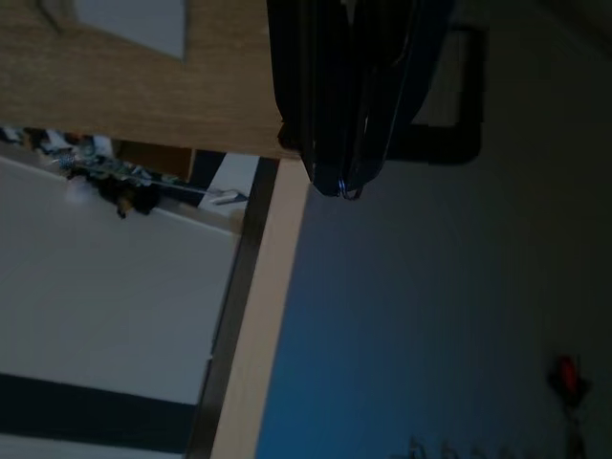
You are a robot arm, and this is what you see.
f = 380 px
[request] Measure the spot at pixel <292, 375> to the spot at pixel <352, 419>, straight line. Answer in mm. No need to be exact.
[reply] 75mm
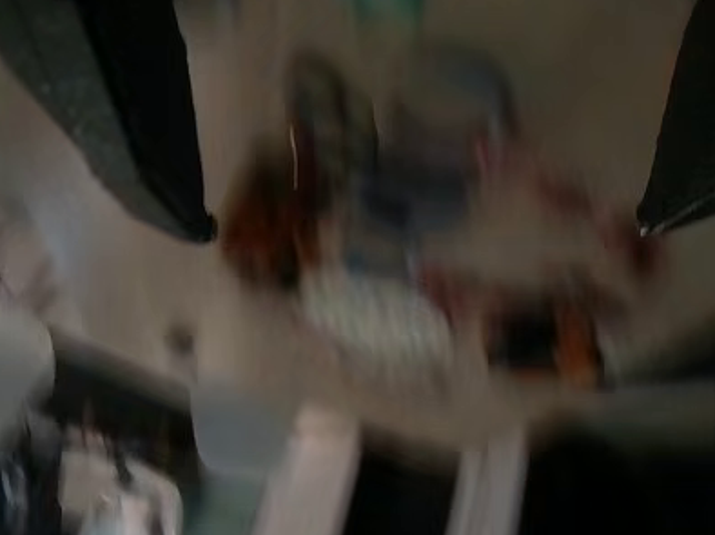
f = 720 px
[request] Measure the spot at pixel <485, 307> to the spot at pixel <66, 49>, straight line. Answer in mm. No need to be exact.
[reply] 597mm
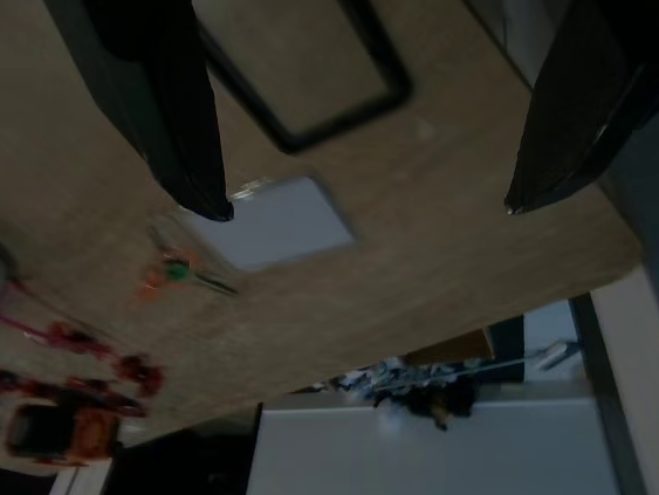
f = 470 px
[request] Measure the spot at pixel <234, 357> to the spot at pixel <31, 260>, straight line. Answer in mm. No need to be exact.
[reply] 183mm
